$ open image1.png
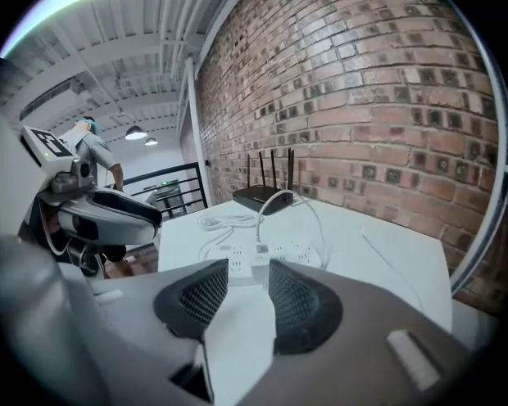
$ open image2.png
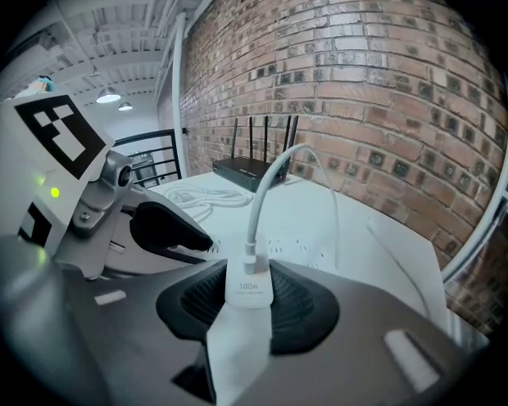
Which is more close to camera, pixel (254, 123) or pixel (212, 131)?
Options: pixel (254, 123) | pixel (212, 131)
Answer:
pixel (254, 123)
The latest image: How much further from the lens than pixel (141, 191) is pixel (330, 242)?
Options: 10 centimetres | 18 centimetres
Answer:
10 centimetres
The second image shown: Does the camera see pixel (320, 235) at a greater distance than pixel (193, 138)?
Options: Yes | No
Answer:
No
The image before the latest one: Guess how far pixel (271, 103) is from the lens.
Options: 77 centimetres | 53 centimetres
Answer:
53 centimetres
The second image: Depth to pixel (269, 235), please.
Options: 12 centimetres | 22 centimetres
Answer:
22 centimetres
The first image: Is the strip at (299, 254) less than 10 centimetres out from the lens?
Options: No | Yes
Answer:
No
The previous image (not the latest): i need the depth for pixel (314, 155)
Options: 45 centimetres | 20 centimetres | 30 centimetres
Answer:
45 centimetres
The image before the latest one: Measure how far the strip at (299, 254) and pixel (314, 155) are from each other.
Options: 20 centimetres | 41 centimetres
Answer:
41 centimetres
